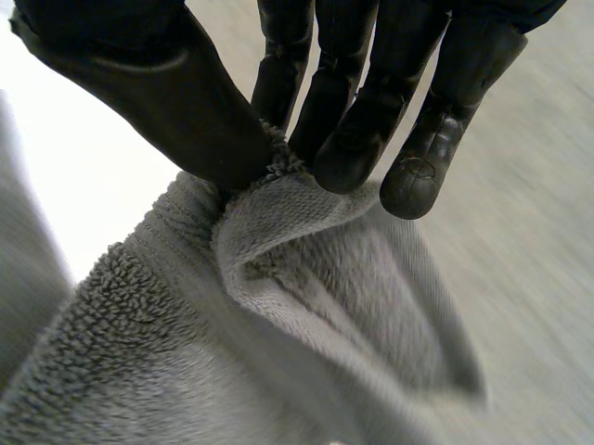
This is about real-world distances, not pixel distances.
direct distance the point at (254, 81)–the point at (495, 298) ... 53.3 centimetres
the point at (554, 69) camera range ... 50.0 centimetres
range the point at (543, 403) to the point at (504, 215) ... 25.5 centimetres
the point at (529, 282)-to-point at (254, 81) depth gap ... 17.3 centimetres
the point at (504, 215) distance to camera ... 51.2 centimetres
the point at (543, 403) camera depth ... 48.2 centimetres
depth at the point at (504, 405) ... 49.8 centimetres
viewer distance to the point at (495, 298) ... 51.0 centimetres
